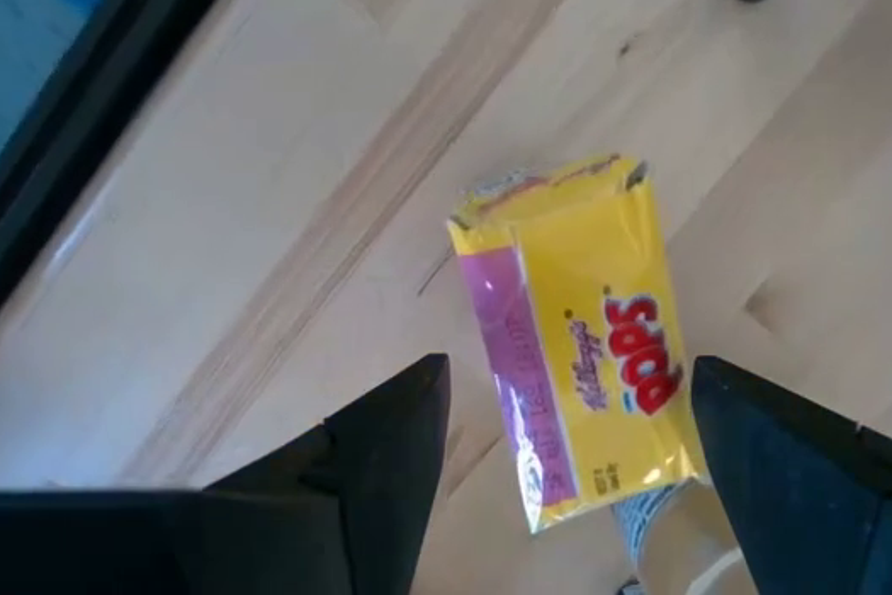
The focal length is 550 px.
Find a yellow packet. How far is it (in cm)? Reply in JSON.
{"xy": [556, 232], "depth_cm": 10.4}
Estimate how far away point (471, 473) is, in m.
0.250
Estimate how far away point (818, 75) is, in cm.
22.6
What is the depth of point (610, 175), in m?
0.109
